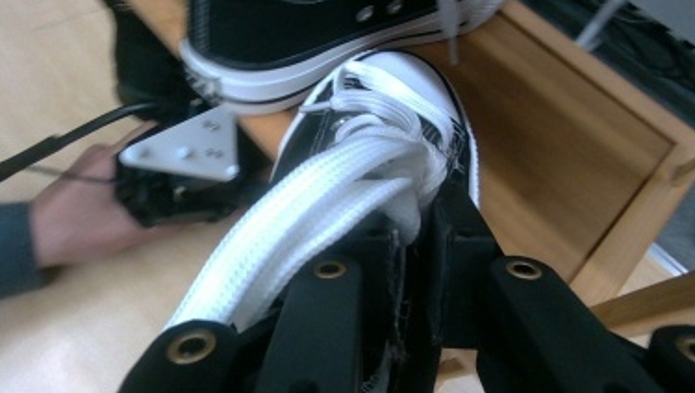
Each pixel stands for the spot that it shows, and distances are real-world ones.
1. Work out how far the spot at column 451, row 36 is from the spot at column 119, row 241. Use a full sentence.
The 3D distance between the spot at column 451, row 36 and the spot at column 119, row 241 comes to 11.2 inches.
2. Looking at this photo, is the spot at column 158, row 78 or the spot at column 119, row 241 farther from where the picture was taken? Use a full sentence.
Of the spot at column 158, row 78 and the spot at column 119, row 241, the one with the larger depth is the spot at column 158, row 78.
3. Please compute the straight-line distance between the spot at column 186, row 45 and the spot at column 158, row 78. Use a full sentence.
As the crow flies, the spot at column 186, row 45 to the spot at column 158, row 78 is 8.1 inches.
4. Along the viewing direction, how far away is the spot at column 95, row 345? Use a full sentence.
The spot at column 95, row 345 has a depth from the camera of 12.8 inches.
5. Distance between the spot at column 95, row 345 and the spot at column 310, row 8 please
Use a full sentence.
The Euclidean distance from the spot at column 95, row 345 to the spot at column 310, row 8 measures 12.2 inches.
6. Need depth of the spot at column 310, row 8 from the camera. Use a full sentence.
The range from the camera to the spot at column 310, row 8 is 7.1 inches.
